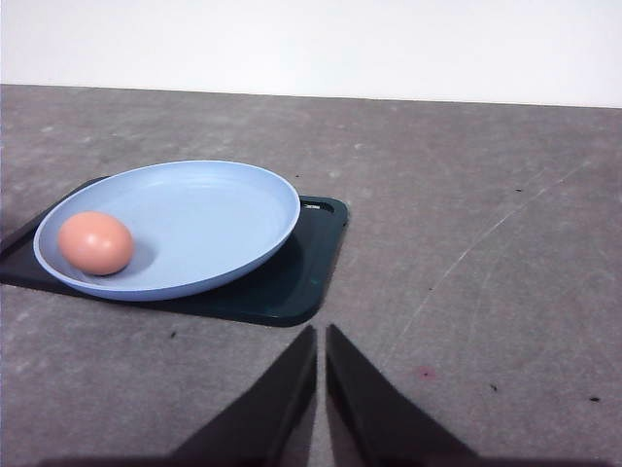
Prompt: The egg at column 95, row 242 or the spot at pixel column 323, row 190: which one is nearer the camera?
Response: egg at column 95, row 242

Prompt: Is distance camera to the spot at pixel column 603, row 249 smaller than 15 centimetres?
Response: no

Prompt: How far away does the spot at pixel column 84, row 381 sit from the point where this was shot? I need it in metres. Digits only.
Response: 0.255

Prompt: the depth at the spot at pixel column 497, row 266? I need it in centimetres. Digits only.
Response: 33.9

